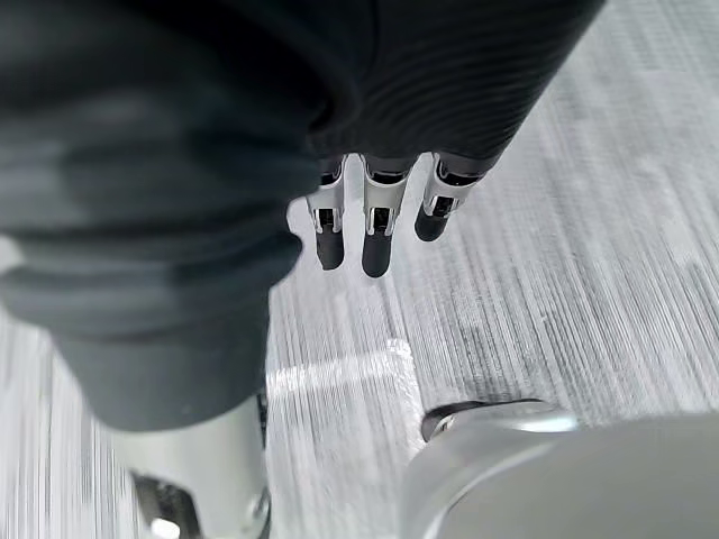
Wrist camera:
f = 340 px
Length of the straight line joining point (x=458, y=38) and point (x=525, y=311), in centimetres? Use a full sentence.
The real-world distance between point (x=458, y=38) and point (x=525, y=311) is approximately 50.3 centimeters.
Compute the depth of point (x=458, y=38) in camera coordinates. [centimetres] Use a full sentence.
The camera is separated from point (x=458, y=38) by 4.9 centimeters.
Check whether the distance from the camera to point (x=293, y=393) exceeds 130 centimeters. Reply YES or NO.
NO
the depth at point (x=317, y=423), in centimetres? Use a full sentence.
In this image, the depth of point (x=317, y=423) is roughly 53.2 centimeters.
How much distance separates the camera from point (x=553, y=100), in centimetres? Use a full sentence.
The scene depth at point (x=553, y=100) is 52.9 centimeters.
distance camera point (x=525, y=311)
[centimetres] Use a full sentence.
Point (x=525, y=311) appears at a camera distance of 48.5 centimeters.
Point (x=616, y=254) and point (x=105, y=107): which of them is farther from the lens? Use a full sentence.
Of point (x=616, y=254) and point (x=105, y=107), the more distant from the viewpoint is point (x=616, y=254).
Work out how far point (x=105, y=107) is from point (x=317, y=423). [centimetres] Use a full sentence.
The distance separating point (x=105, y=107) and point (x=317, y=423) is roughly 55.3 centimeters.
